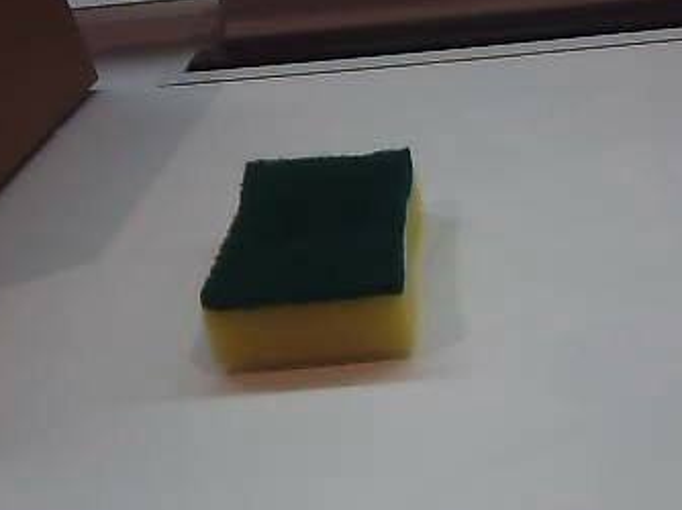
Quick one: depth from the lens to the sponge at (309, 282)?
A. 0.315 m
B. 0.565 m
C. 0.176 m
A
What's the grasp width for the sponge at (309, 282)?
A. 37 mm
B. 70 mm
B
